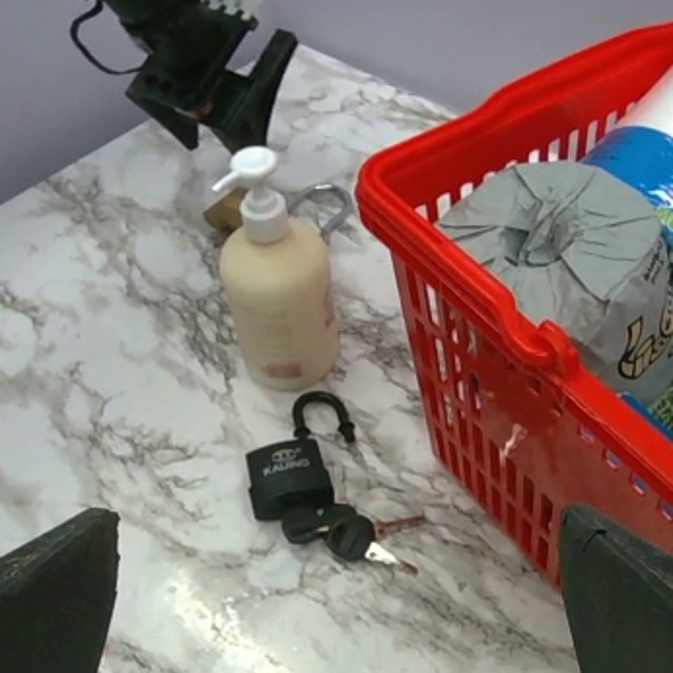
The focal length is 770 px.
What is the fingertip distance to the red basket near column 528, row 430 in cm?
25.0
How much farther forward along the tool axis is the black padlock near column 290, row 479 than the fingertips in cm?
22.5
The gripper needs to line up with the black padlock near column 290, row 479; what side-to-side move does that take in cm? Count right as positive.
-4.4
